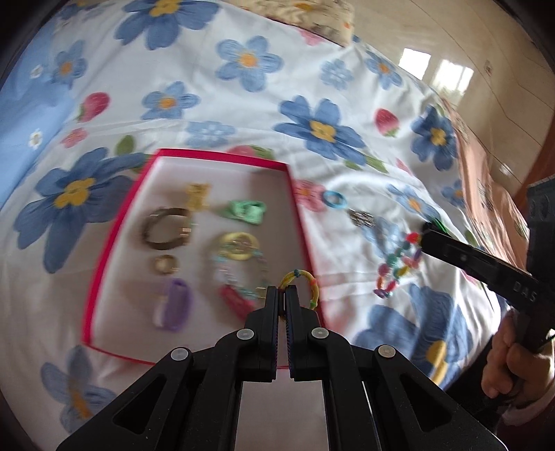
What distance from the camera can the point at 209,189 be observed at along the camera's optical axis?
30.7 cm

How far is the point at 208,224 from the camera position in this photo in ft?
0.881

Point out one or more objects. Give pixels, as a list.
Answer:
- bead string (399, 267)

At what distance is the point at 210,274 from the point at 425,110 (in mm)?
983

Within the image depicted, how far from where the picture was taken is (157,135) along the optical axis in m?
0.392

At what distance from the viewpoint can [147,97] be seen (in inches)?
15.89

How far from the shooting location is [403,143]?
693 mm

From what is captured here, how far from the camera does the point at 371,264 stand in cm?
29.9

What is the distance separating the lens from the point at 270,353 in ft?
0.229

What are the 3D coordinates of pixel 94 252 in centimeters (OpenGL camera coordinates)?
(-23.8, -2.2, -20.1)

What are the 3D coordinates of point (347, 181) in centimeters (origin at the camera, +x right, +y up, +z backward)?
(14.0, 11.5, -44.0)

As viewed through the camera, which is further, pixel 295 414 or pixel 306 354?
pixel 295 414

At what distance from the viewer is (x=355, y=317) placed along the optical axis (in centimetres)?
23.4

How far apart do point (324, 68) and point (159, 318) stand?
730 mm

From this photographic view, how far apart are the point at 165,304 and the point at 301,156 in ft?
1.307

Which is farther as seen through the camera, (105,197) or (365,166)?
(365,166)

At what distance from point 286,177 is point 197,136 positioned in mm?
241

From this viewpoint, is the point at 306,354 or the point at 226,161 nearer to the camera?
the point at 306,354
